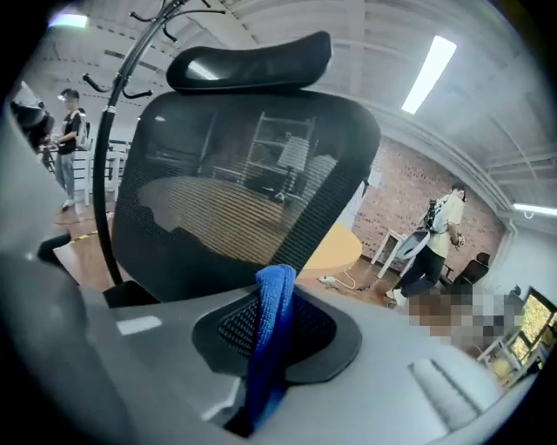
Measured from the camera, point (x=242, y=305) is 0.2ft away.
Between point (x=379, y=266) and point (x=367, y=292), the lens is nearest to point (x=367, y=292).
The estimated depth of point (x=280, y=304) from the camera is 0.3ft.
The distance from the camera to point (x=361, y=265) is 6.8ft.
